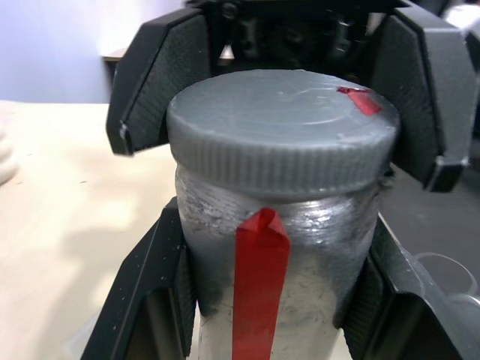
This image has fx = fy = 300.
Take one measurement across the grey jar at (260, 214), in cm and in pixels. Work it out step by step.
Real size ≈ 4.2 cm
Opposite edges: (179, 214), (377, 214)
Apparent size = 377 - 179 = 198 px
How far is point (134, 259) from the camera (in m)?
0.063
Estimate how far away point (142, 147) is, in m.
0.062
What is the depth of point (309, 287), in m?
0.060
